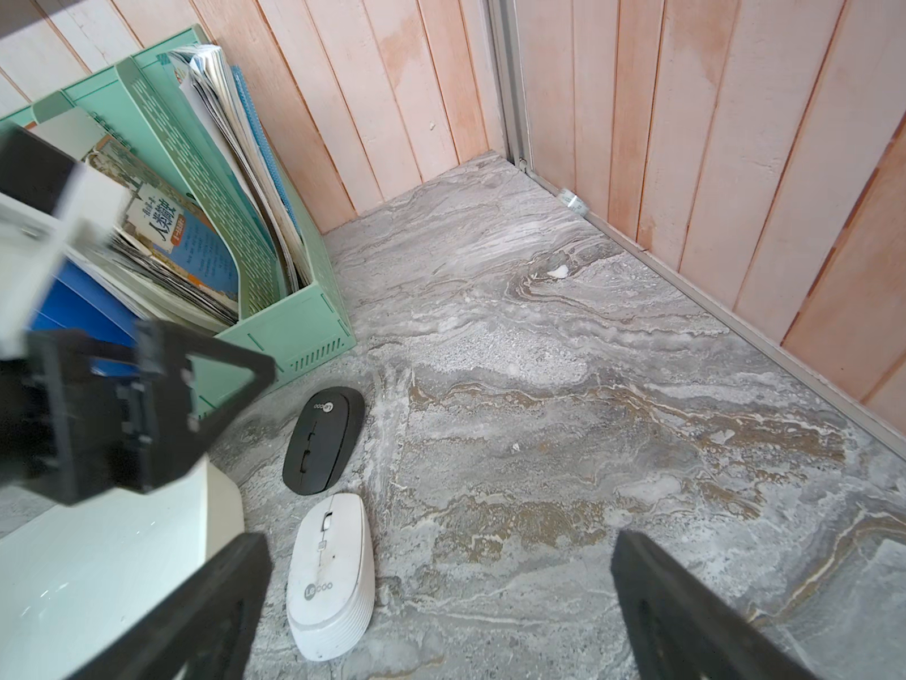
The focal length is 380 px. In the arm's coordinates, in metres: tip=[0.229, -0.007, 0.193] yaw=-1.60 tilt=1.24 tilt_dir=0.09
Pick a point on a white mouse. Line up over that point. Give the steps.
White mouse: pixel (331, 576)
Spot straight below the gripper: (545, 652)
Error right in the picture ≈ -0.133 m
Error up in the picture ≈ 0.037 m
Picture right, in the arm's axes = (cos(yaw), sin(yaw)) = (cos(-1.60), sin(-1.60)) = (-0.029, -1.000)
Picture up, in the arm's axes = (-sin(yaw), cos(yaw)) = (1.000, -0.029)
Move = error right × picture right + error up × picture up = -0.133 × (-0.029, -1.000) + 0.037 × (1.000, -0.029) = (0.041, 0.132) m
Goal = tip + move = (0.229, -0.007) + (0.041, 0.132) = (0.270, 0.125) m
Length of the move = √(0.041² + 0.132²) = 0.138 m
Lined up already (within 0.02 m)? 0.138 ≥ 0.02, so no
